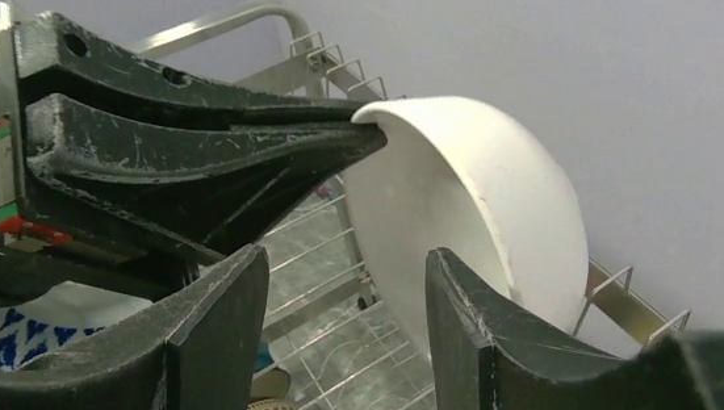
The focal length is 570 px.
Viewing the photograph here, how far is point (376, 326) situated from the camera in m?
0.703

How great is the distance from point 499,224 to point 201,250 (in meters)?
0.109

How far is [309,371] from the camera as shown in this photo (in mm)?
670

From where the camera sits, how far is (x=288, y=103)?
202 millimetres

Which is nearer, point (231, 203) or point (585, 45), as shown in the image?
point (231, 203)

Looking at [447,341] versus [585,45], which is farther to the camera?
[585,45]

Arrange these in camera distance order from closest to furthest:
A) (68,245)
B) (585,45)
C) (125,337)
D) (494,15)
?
1. (125,337)
2. (68,245)
3. (585,45)
4. (494,15)

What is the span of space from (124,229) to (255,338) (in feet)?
0.215

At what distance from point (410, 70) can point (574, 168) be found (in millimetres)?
219

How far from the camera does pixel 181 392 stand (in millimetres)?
81

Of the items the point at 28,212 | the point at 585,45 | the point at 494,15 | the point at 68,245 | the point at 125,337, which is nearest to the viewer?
the point at 125,337

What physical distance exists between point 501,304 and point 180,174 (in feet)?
0.353

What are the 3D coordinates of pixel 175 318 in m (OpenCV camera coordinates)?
(-0.030, 0.018, 0.094)

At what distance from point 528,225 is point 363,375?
21.01 inches

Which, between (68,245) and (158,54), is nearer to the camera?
(68,245)

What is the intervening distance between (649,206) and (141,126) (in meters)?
0.465

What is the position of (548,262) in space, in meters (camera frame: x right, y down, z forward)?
(0.055, 0.017, 0.167)

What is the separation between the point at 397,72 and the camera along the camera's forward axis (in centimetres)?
67.2

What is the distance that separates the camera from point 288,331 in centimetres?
68.2

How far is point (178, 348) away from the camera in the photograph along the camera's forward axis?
0.081 metres

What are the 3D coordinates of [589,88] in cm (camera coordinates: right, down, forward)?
(19.5, -10.0, 48.3)

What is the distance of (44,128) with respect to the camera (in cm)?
14.6

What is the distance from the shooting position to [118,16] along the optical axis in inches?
26.43
